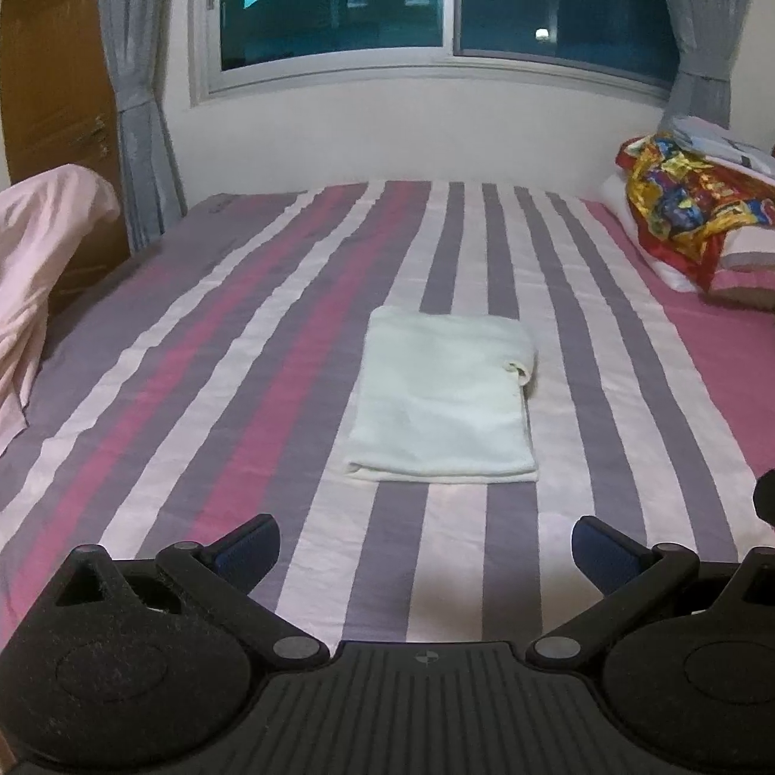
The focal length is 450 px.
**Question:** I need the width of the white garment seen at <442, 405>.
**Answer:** 0.174 m

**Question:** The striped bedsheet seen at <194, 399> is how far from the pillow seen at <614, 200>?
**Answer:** 1.137 m

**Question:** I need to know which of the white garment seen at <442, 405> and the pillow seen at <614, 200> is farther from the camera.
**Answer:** the pillow

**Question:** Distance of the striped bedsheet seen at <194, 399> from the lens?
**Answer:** 0.505 m

